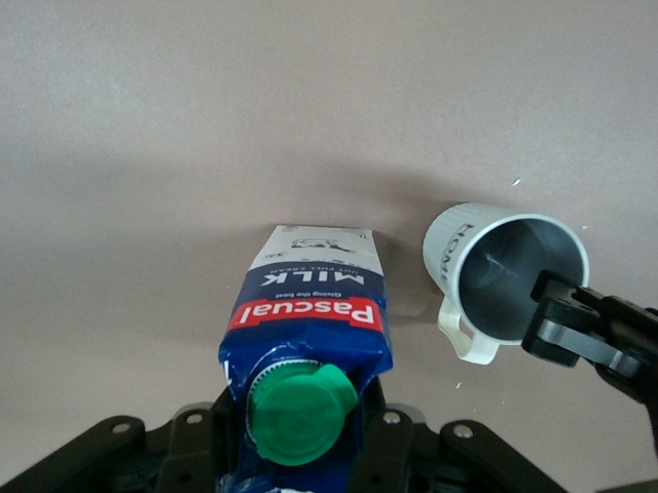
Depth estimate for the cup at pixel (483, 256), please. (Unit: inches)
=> That's 12.5 in.
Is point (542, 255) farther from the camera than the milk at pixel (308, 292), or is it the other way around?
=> point (542, 255)
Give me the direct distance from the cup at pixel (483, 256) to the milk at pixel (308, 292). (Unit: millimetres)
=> I'd say 204 mm.
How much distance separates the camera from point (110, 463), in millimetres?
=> It's roughly 98 mm from the lens.
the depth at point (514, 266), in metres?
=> Roughly 0.298 m from the viewpoint.
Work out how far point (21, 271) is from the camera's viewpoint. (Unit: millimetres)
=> That's 326 mm.
